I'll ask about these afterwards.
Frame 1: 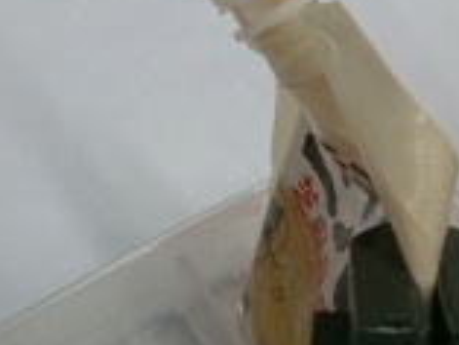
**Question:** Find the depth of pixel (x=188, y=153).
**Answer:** 10.4 in

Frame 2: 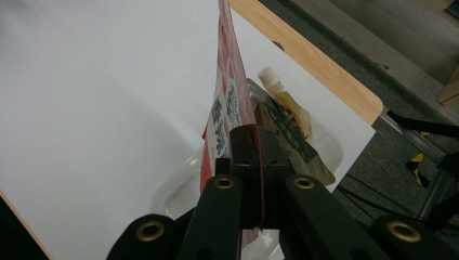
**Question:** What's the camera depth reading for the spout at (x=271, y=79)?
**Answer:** 9.7 in

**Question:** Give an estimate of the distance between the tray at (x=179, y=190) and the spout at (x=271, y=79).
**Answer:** 8.1 in

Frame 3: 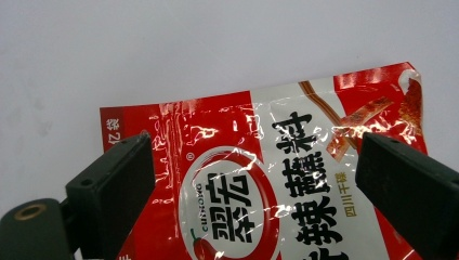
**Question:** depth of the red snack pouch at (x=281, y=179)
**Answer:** 6.0 in

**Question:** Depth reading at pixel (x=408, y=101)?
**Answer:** 5.7 in

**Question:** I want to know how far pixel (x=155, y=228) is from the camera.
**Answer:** 5.8 in

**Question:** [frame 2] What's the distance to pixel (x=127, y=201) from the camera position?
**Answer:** 12.9 in

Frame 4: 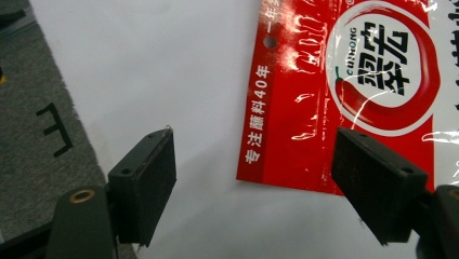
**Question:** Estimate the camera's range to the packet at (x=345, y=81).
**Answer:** 5.3 in

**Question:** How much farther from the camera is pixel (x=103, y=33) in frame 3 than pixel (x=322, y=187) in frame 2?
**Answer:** 5.4 in

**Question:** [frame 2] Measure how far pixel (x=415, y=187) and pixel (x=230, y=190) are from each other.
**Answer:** 54.7 in

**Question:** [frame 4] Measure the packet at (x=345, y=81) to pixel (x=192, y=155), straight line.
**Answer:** 3.9 in

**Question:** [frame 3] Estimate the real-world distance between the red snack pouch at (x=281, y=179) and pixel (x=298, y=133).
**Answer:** 1.3 in

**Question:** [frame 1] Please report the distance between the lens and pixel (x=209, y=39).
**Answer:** 11.3 in

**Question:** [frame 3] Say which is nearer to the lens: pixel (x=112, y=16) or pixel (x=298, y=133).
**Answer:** pixel (x=298, y=133)

